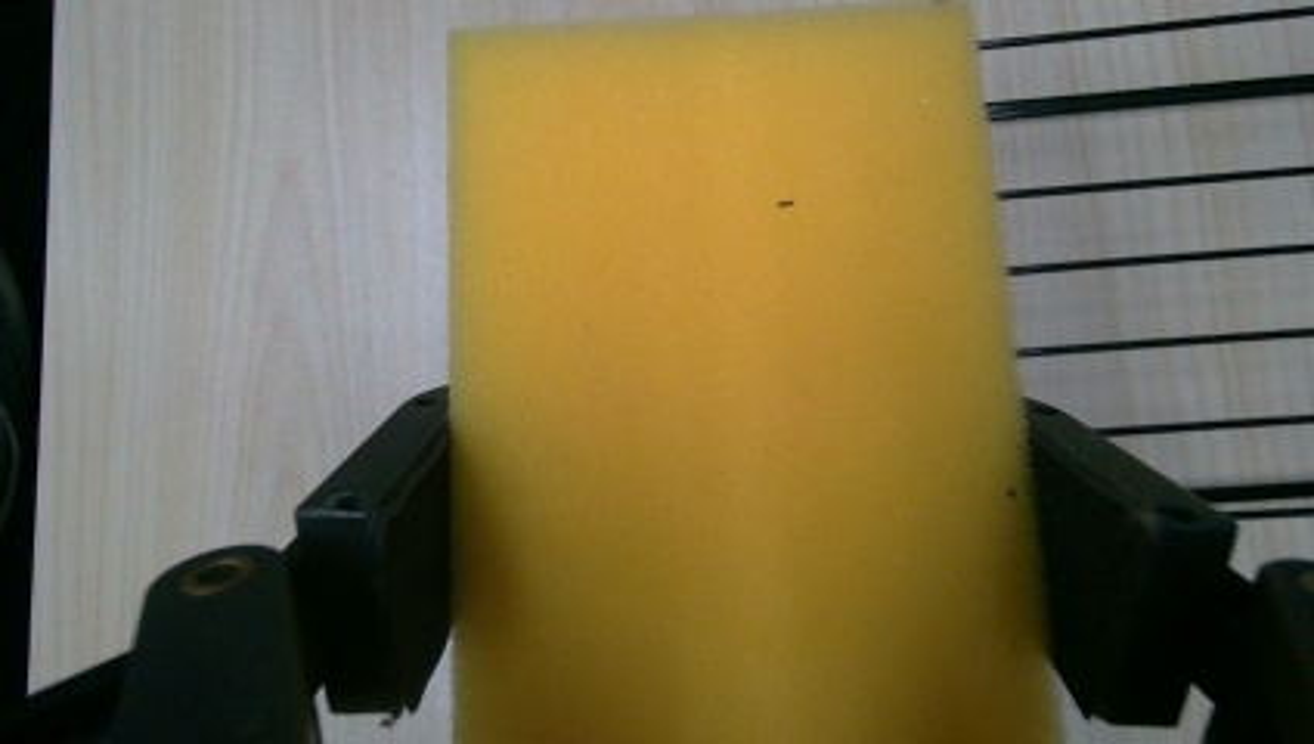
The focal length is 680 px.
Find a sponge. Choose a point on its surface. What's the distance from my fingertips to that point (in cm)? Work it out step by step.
Where the fingertips would meet: pixel (709, 410), depth ≈ 11.2 cm
Sponge: pixel (729, 385), depth ≈ 7.5 cm
Forward = object depth - fingertip depth = 7.5 - 11.2 = -3.7 cm
Right of the fingertips ≈ -0.1 cm
Down from the fingertips ≈ -0.5 cm
Total distance = sqrt(forward^2 + right^2 + down^2) = sqrt((-3.7)^2 + (-0.1)^2 + (-0.5)^2) = 3.7 cm
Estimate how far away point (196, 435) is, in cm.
18.2
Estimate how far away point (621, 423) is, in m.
0.075
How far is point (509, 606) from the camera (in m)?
0.075
